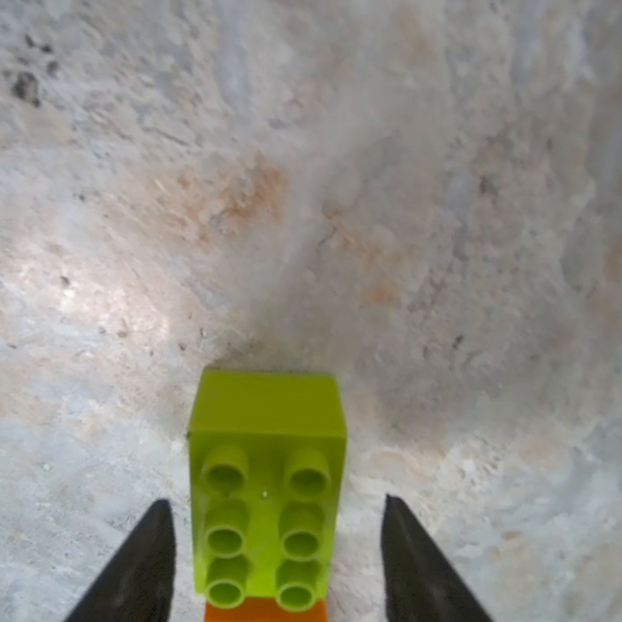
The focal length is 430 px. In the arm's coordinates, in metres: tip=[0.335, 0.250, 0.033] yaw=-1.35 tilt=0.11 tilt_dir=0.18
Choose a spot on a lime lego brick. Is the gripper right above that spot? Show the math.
Lime lego brick: at (267, 421)
Going straight down, the gripper lands at: (276, 514)
Offset right in the image ≈ -0.002 m
Offset up in the image ≈ 0.024 m
Image right, in the arm's axes = (cos(yaw), sin(yaw)) = (cos(-1.35), sin(-1.35)) = (0.219, -0.976)
Image up, in the arm's axes = (-sin(yaw), cos(yaw)) = (0.976, 0.219)
Move = offset right × image right + offset up × image up = -0.002 × (0.219, -0.976) + 0.024 × (0.976, 0.219) = (0.023, 0.007) m
New position = tip + move = (0.335, 0.250) + (0.023, 0.007) = (0.358, 0.257) m
Length of the move = √(0.023² + 0.007²) = 0.024 m
Lined up (within 0.02 m)? 0.024 ≥ 0.02, so no
